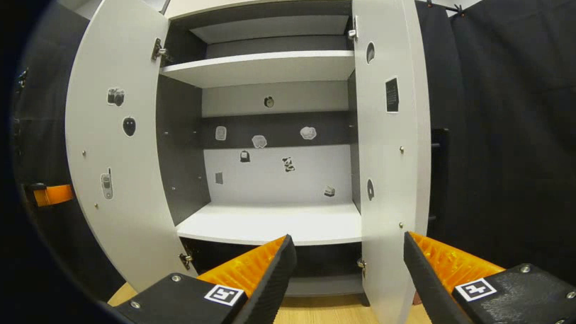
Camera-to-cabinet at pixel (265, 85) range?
70.4cm.
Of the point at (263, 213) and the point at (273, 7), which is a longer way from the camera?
The point at (263, 213).
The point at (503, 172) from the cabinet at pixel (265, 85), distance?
106.8cm.
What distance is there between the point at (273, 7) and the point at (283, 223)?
62.8cm.
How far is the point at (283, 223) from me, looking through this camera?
59.4cm.
